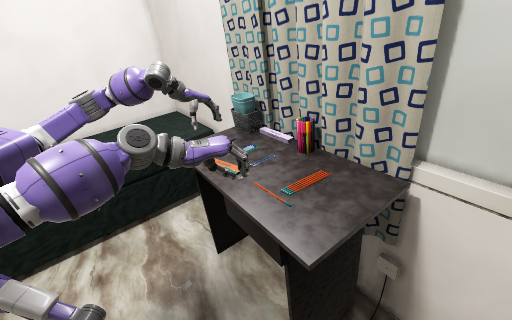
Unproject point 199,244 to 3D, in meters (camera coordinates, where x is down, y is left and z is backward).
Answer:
(0.560, 0.375, -1.639)

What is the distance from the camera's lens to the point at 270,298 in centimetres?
126.1

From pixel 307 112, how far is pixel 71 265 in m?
1.775

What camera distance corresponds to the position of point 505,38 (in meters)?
0.557

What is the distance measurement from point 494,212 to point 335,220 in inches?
16.64

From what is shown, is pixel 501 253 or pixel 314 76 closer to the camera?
pixel 501 253

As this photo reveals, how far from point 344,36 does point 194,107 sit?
0.529 meters

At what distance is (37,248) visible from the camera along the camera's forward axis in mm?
1531

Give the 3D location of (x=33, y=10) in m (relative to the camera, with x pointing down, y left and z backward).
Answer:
(-1.089, 1.621, -1.801)

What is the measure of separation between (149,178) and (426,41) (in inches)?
68.63

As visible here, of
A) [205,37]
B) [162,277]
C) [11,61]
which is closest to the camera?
[162,277]

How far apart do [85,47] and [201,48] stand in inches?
44.13

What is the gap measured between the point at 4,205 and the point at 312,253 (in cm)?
54.5

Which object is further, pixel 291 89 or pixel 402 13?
pixel 291 89

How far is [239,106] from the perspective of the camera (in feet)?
3.903

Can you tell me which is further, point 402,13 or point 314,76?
point 314,76

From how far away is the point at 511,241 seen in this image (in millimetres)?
649

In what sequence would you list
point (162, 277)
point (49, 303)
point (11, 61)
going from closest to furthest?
point (49, 303)
point (162, 277)
point (11, 61)

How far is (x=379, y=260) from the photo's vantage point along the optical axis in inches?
40.15

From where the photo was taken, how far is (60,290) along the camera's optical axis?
1457mm

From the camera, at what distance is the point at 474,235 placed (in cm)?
71.7

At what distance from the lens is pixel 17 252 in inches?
58.14

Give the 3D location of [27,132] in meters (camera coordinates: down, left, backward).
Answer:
(-0.075, 0.626, -0.678)
